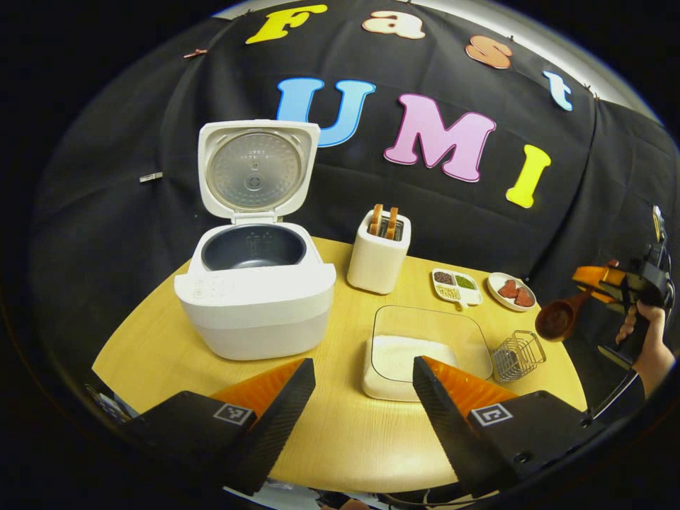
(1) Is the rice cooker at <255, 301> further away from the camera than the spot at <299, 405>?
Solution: Yes.
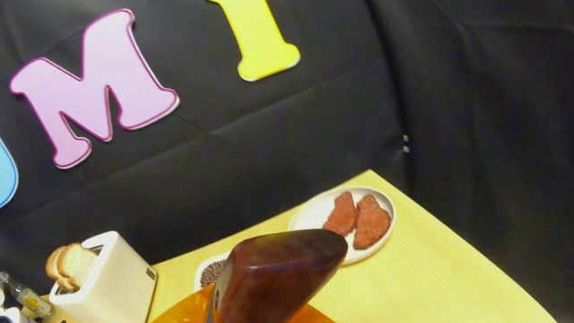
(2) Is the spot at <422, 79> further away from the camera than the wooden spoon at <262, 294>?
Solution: Yes.
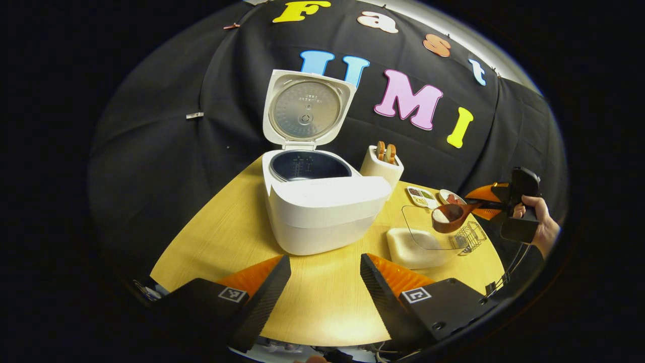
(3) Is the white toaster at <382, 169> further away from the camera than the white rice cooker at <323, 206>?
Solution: Yes.
